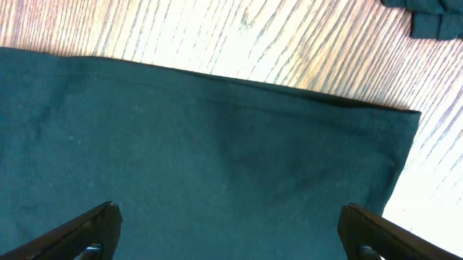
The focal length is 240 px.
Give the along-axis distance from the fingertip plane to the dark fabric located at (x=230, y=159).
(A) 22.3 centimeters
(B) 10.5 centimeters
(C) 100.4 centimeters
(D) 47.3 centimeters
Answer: (B) 10.5 centimeters
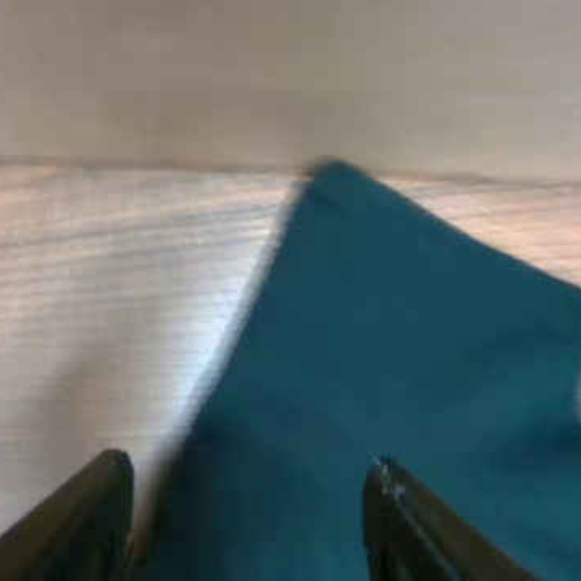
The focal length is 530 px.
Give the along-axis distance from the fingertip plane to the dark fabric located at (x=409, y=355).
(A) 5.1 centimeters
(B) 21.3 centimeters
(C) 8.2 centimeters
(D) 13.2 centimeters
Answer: (D) 13.2 centimeters
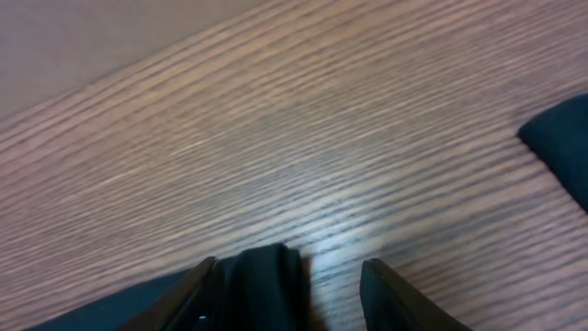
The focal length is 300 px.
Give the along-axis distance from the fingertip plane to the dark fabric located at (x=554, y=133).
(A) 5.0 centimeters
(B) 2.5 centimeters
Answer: (A) 5.0 centimeters
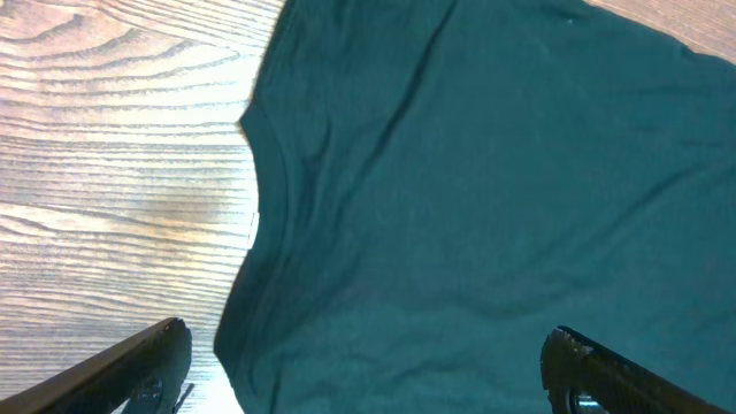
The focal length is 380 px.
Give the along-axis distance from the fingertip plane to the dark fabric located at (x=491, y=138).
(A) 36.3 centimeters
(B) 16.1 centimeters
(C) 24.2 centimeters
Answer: (C) 24.2 centimeters
